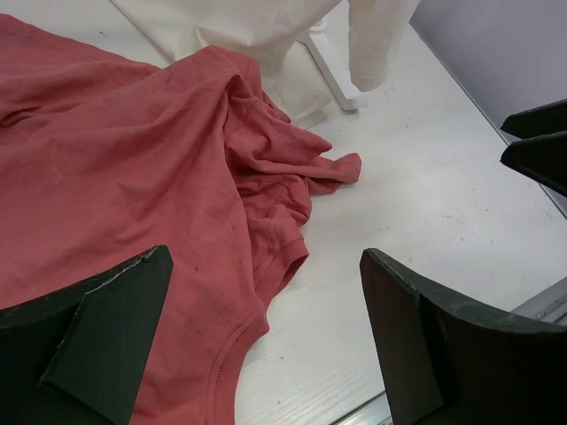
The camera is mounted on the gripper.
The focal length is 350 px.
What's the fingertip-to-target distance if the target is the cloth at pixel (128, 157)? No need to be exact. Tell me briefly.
The gap is 0.26 metres.
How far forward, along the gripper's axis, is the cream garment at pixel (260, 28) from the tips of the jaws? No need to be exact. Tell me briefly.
Roughly 0.36 metres ahead of the tips.
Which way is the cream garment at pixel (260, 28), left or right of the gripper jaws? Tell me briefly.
left
